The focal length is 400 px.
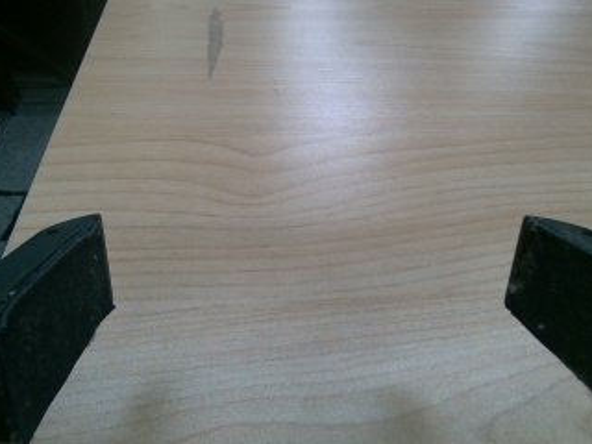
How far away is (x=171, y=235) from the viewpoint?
173mm

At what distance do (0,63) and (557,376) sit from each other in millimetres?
1679

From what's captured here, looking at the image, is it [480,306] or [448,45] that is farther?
[448,45]

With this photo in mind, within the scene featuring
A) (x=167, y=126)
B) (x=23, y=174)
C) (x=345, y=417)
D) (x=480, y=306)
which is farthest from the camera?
(x=23, y=174)

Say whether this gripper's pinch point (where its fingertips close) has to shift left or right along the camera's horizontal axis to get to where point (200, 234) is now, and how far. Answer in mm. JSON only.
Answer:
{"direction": "left", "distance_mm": 44}

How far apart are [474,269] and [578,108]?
6.25 inches

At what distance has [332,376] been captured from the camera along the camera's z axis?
13.9 centimetres

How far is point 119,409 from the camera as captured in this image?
12.6 cm

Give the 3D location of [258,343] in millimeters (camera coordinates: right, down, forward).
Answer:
(-14, 44, 145)

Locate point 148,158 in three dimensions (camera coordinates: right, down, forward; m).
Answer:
(-0.077, -0.033, 0.204)

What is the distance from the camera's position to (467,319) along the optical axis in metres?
0.16

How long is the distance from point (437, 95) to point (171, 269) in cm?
19.7

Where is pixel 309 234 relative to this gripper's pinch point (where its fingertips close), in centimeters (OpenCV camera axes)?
(0.4, 0.3, 6.7)

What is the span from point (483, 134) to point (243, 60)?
16.0 centimetres

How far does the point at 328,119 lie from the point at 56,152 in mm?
150

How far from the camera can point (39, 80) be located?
4.784 ft

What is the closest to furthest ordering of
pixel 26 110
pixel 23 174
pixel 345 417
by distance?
pixel 345 417 → pixel 23 174 → pixel 26 110

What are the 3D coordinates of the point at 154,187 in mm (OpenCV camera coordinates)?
(-69, -17, 190)

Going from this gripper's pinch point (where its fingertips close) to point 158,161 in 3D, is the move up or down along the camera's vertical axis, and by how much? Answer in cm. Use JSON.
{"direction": "up", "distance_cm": 3.3}

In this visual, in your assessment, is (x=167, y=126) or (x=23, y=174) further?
(x=23, y=174)

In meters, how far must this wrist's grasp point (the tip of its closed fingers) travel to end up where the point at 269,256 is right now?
0.06

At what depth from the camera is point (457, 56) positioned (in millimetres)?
294

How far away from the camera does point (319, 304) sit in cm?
15.7

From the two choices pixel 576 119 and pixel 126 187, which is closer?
pixel 126 187

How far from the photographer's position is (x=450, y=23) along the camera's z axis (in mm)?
331

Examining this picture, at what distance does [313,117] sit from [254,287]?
11.9 cm

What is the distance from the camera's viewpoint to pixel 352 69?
10.82 inches
